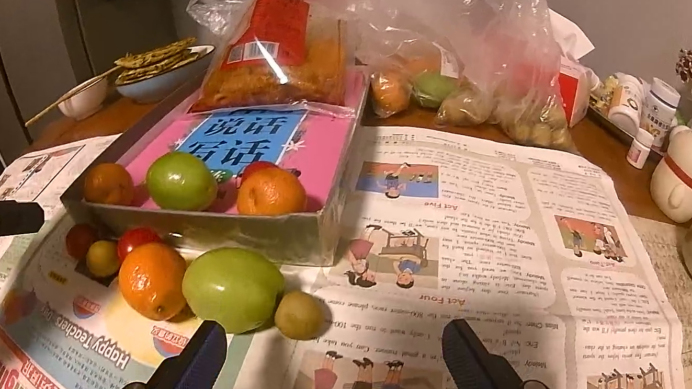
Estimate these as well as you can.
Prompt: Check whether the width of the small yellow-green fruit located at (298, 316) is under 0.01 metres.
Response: no

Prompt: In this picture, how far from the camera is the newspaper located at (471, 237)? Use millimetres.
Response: It's 194 millimetres away.

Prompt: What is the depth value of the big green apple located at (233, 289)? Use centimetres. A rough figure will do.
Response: About 14 centimetres from the camera.

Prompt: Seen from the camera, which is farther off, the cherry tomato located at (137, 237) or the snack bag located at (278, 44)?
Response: The snack bag is more distant.

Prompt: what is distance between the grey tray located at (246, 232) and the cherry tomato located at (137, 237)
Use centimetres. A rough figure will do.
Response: Close to 7 centimetres.

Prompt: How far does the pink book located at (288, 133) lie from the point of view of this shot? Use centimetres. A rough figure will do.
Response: 28 centimetres from the camera.

